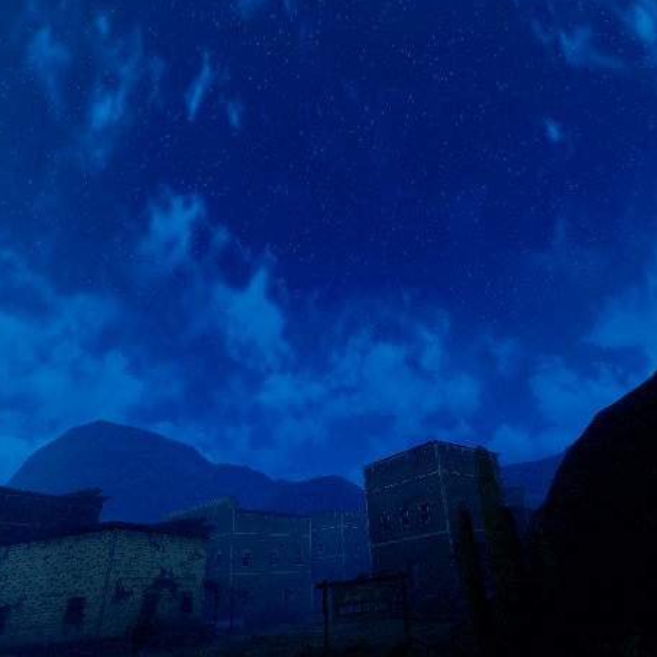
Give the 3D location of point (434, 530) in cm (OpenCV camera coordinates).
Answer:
(757, 1416, 3139)

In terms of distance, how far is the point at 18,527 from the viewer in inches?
1507

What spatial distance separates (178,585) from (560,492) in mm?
33363

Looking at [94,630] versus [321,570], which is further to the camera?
[321,570]

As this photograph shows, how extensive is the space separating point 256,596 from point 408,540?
84.3 ft

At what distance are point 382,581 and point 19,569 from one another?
29.2 m

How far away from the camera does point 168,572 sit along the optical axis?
35139 millimetres

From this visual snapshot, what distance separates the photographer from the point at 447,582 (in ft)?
96.6

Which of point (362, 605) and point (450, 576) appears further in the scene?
point (450, 576)

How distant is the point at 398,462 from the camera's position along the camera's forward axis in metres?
35.9

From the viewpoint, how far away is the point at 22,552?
3390 cm

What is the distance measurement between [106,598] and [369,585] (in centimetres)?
2186

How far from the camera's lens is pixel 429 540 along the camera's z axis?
3152 centimetres

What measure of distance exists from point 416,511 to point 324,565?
42738 mm

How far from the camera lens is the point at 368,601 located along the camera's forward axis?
15771 millimetres

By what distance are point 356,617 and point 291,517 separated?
44615mm

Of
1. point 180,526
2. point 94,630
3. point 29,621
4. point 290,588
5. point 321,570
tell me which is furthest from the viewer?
point 321,570

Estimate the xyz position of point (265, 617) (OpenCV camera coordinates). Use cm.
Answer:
(-639, 3113, 5033)

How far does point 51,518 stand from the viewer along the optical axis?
40.8m

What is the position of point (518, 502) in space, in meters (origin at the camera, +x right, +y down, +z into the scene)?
(22.22, 20.32, 51.01)

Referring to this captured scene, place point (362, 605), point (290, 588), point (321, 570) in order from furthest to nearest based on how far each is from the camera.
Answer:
point (321, 570)
point (290, 588)
point (362, 605)

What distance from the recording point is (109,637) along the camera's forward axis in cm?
2945

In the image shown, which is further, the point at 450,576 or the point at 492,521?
the point at 450,576
